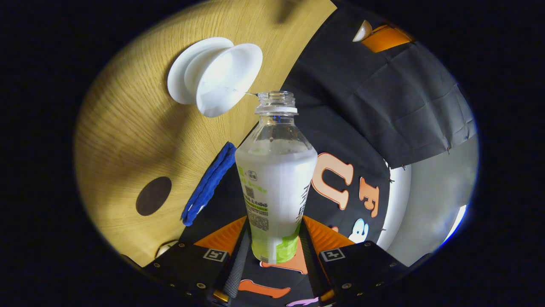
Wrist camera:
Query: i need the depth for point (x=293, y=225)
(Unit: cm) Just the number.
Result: 10.3
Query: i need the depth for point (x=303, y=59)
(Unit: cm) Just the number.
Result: 66.3
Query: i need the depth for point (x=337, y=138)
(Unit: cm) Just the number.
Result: 80.3
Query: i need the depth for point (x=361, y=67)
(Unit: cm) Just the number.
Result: 66.1
